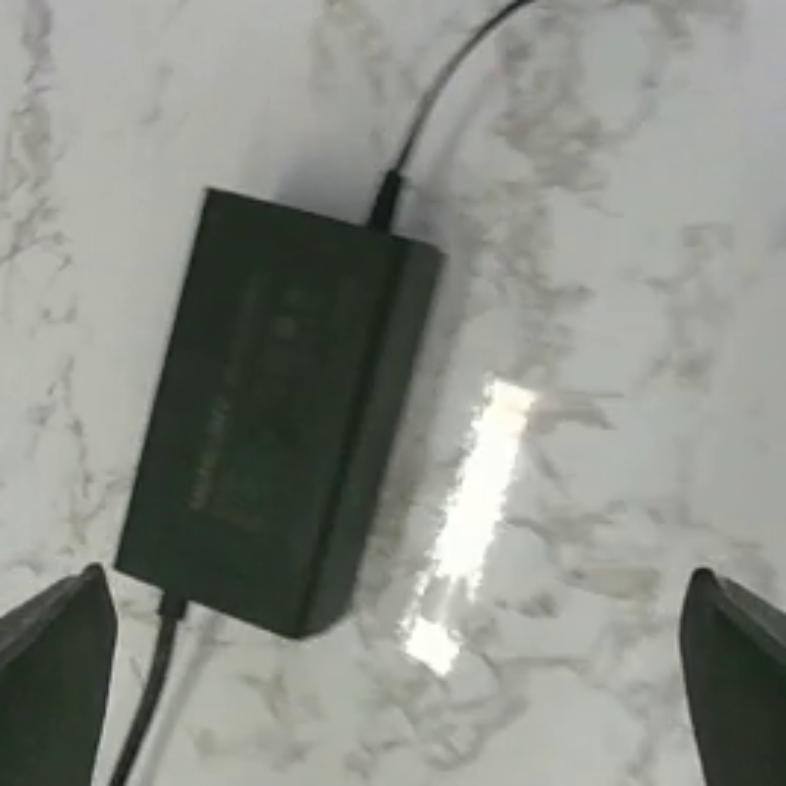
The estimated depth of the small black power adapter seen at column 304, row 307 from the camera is 0.285 m.
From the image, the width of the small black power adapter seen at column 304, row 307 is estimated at 0.063 m.
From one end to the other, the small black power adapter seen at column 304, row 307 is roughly 0.104 m.
